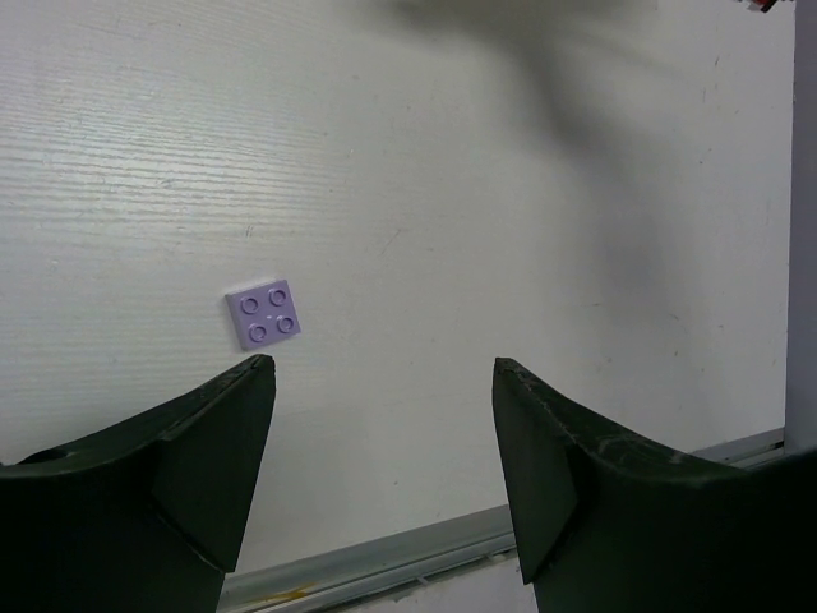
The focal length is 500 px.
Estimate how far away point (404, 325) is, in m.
0.341
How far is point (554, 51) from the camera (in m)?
0.401
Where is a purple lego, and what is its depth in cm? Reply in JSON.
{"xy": [262, 312], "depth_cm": 27.6}
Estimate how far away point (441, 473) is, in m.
0.360
